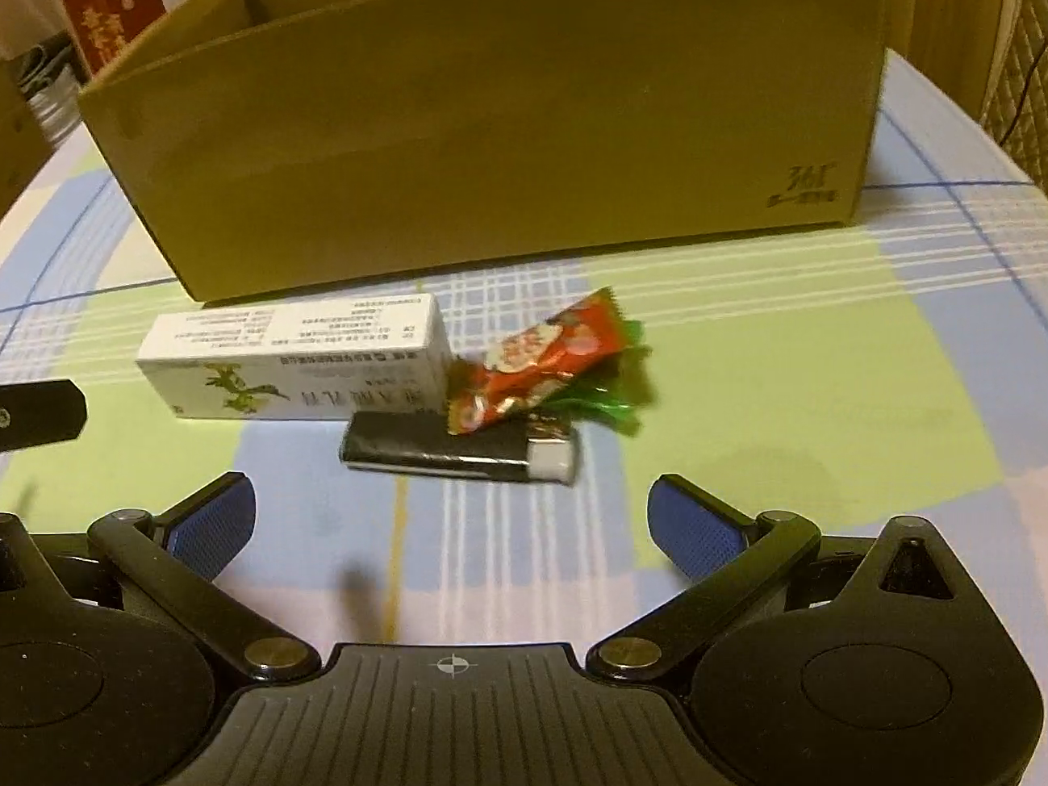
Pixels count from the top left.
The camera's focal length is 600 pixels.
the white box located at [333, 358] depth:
20.8 centimetres
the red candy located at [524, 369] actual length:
6.8 centimetres
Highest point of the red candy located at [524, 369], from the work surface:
3.0 centimetres
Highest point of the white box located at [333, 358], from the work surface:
3.6 centimetres
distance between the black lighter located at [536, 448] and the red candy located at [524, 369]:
2.7 centimetres
